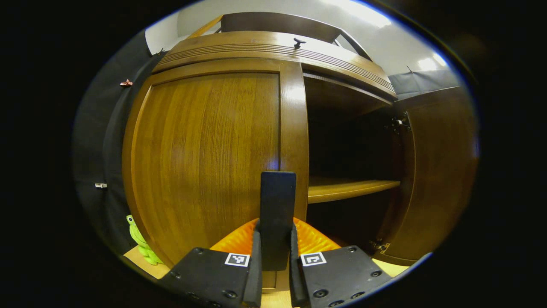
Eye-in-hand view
Which is nearer to us in this shot, the surface at (x=389, y=156) or the surface at (x=191, y=69)?
the surface at (x=191, y=69)
what's the gap in depth from the surface at (x=324, y=244) to the surface at (x=360, y=227)
~24.5 cm
Does the surface at (x=324, y=238) appear closer to the camera than the surface at (x=163, y=108) in this picture? Return a boolean.
true
Give me the depth of the surface at (x=295, y=253).
~7.1 cm
